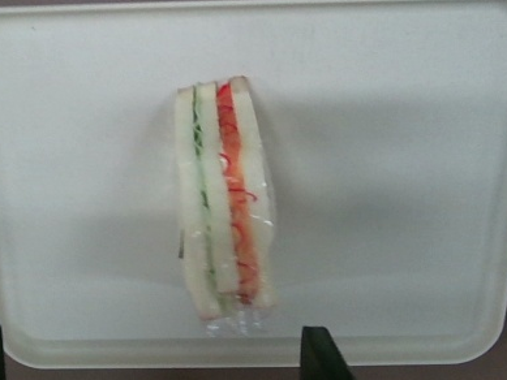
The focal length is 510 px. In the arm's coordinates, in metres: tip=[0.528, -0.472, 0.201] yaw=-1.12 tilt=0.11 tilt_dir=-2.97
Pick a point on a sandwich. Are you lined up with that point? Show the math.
Sandwich: at (222, 198)
Spot straight below the gripper: (178, 199)
Offset right in the picture ≈ 0.025 m
Offset up in the picture ≈ 0.002 m
Picture right, in the arm's axes = (cos(yaw), sin(yaw)) = (cos(-1.12), sin(-1.12)) = (0.436, -0.900)
Picture up, in the arm's axes = (-sin(yaw), cos(yaw)) = (0.900, 0.436)
Move = offset right × picture right + offset up × picture up = 0.025 × (0.436, -0.900) + 0.002 × (0.900, 0.436) = (0.013, -0.022) m
Goal = tip + move = (0.528, -0.472) + (0.013, -0.022) = (0.541, -0.494) m
Distance to move = √(0.013² + (-0.022)²) = 0.026 m
Lined up (within 0.02 m)? 0.026 ≥ 0.02, so no
